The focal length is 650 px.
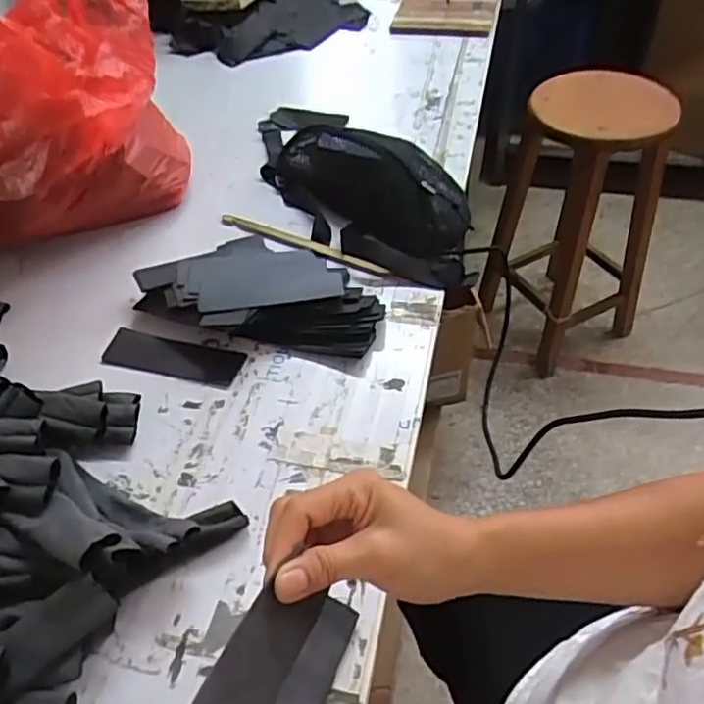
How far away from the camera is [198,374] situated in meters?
0.672

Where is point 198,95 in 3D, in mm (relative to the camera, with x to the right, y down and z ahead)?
(-297, -496, 1256)

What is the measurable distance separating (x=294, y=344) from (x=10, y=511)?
0.992 feet

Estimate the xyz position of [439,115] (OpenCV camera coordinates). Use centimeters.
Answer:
(14.1, -38.1, 104.5)

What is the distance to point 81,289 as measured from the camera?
0.775 m

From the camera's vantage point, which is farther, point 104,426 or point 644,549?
point 104,426

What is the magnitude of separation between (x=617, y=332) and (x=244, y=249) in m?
1.241

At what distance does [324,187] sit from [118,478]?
1.494 feet

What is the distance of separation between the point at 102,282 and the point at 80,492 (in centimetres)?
32.5

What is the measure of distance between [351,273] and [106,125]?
32.5cm

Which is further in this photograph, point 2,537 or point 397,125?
point 397,125

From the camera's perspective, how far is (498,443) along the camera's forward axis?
1.590 metres

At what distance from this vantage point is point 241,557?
53.3 cm

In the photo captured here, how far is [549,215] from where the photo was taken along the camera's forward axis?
2.152 meters

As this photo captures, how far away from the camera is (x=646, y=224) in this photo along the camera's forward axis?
1530 millimetres

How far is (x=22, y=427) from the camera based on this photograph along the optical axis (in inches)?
21.76

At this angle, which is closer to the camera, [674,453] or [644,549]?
[644,549]

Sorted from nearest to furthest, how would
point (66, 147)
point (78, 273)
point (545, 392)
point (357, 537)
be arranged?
point (357, 537)
point (66, 147)
point (78, 273)
point (545, 392)

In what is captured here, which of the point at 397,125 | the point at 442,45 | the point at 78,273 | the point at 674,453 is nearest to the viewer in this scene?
the point at 78,273

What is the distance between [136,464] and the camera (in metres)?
0.602

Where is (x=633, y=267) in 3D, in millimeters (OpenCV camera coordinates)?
(681, -205, 1569)

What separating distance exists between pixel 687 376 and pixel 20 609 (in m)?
1.597

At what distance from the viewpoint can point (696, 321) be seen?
68.47 inches
